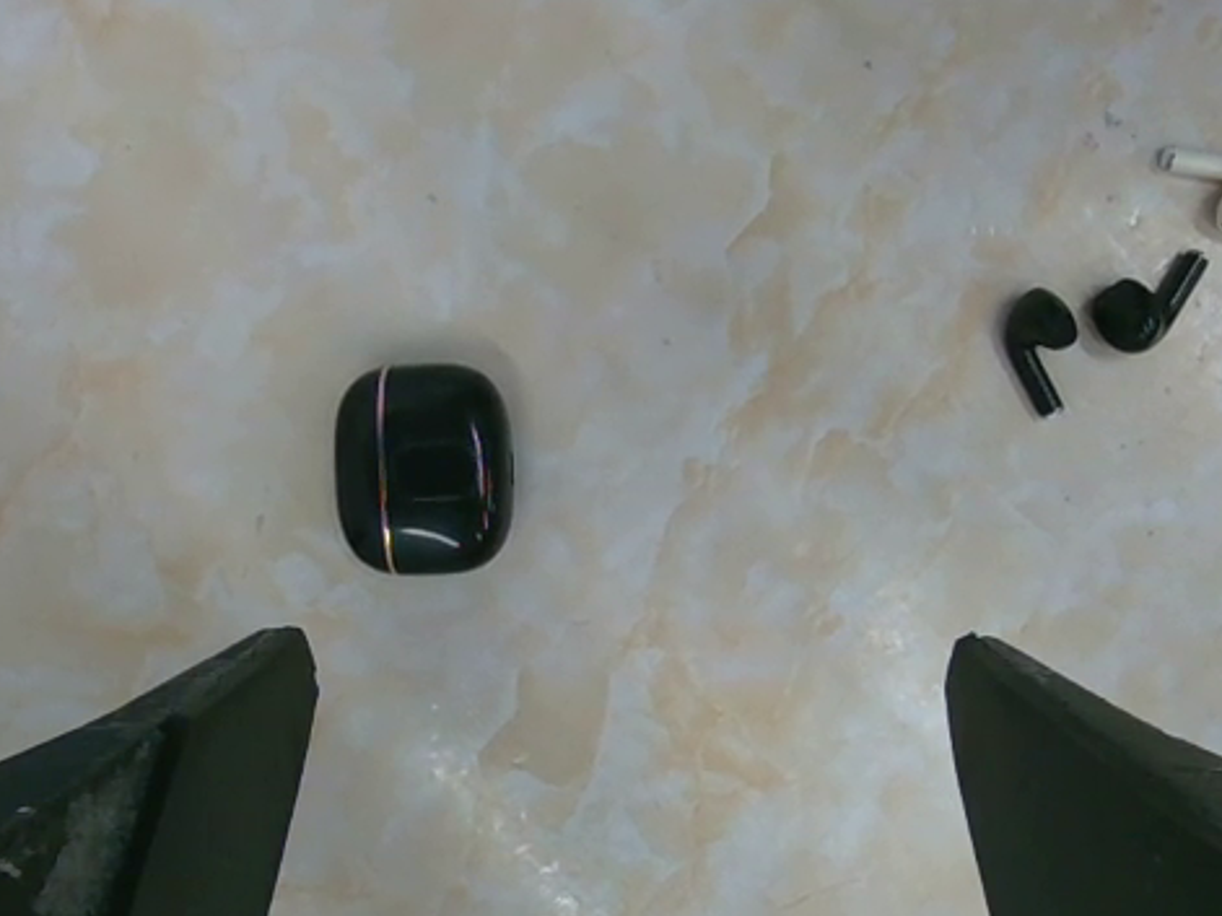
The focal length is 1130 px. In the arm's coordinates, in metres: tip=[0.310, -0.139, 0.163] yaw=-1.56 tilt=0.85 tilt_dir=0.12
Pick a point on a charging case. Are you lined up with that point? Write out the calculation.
Charging case: pixel (424, 468)
Where the gripper would land, going straight down: (691, 580)
Error right in the image ≈ -0.065 m
Error up in the image ≈ 0.030 m
Image right, in the arm's axes = (cos(yaw), sin(yaw)) = (cos(-1.56), sin(-1.56)) = (0.011, -1.000)
Image up, in the arm's axes = (-sin(yaw), cos(yaw)) = (1.000, 0.011)
Move = error right × image right + error up × image up = -0.065 × (0.011, -1.000) + 0.030 × (1.000, 0.011) = (0.029, 0.065) m
New position = tip + move = (0.310, -0.139) + (0.029, 0.065) = (0.339, -0.074) m
Distance to move = √(0.029² + 0.065²) = 0.071 m
Lined up (within 0.02 m)? 0.071 ≥ 0.02, so no
